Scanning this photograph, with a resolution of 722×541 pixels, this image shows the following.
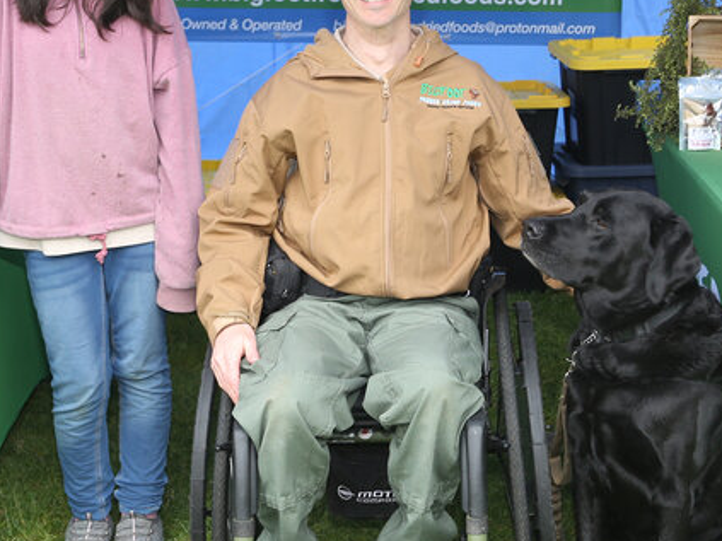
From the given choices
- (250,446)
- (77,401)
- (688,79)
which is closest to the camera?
(250,446)

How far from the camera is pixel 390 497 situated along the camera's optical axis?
8.96 ft

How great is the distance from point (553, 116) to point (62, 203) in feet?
8.88

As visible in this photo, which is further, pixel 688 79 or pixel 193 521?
pixel 688 79

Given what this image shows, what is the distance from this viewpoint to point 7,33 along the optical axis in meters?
2.60

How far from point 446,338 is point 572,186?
2.66 m

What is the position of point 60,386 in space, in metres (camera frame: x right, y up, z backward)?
(-0.71, -0.27, -2.85)

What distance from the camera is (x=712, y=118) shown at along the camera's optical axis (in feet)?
11.8

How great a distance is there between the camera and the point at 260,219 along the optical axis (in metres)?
2.66

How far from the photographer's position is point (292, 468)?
2.34 m

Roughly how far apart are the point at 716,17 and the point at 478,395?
198 centimetres

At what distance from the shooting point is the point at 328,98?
258 cm

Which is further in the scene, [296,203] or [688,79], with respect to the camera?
[688,79]

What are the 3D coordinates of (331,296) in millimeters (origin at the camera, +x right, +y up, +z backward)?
(-64, -56, -2649)

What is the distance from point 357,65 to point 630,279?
2.44 feet

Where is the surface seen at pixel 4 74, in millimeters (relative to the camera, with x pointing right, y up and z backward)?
(-784, 431, -2617)

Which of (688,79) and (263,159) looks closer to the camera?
(263,159)

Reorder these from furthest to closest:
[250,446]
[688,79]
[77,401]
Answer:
[688,79] → [77,401] → [250,446]

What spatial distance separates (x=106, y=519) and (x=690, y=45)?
230 centimetres

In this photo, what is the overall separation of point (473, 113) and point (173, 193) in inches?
27.7

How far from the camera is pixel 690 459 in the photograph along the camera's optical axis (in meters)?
2.39

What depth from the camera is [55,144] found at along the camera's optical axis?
104 inches

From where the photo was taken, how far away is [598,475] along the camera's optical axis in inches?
98.3
